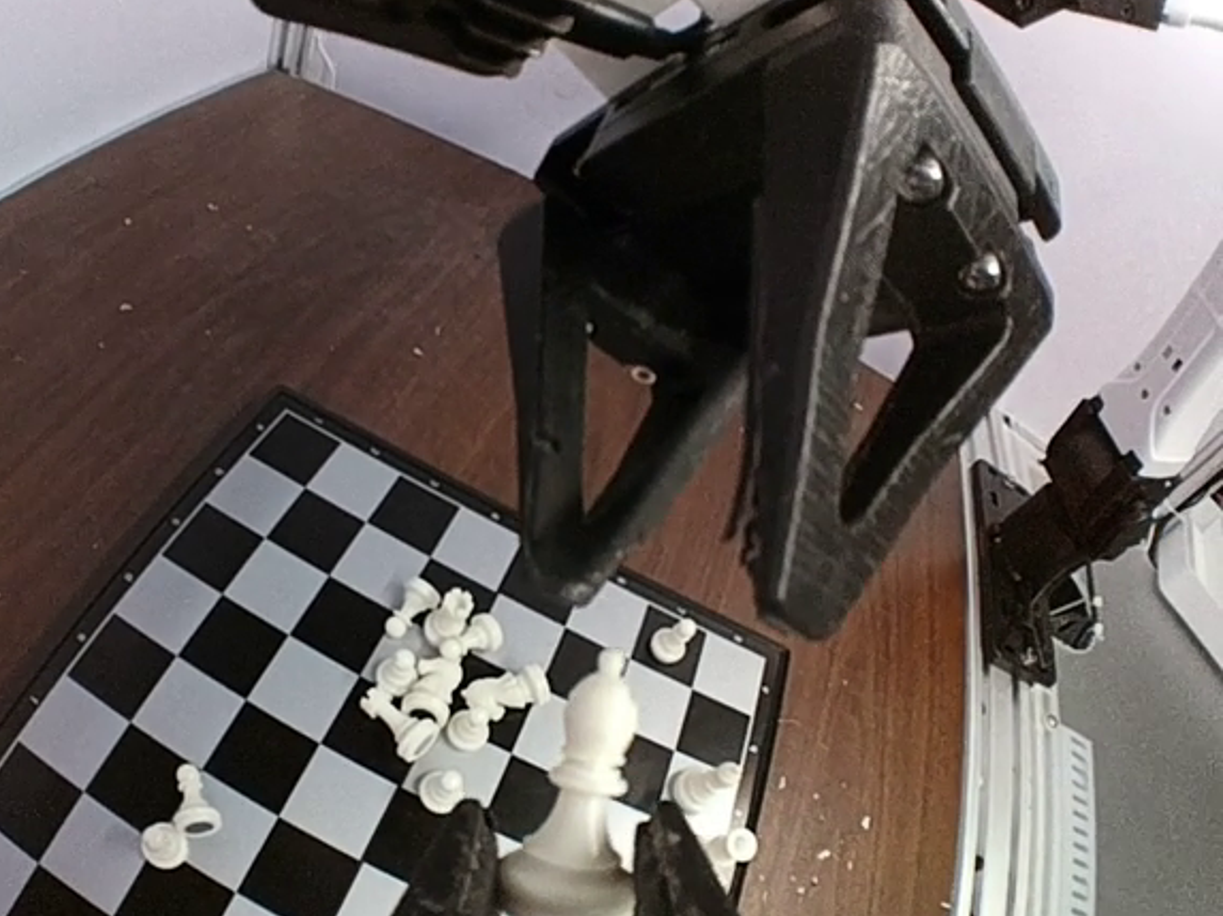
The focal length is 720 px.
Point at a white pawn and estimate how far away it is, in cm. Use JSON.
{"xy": [419, 592], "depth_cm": 27.4}
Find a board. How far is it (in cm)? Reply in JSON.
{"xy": [229, 650], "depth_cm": 24.5}
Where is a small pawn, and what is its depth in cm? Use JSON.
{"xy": [442, 784], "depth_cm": 22.8}
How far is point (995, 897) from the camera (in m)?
0.291
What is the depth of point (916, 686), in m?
0.368
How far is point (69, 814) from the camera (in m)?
0.185
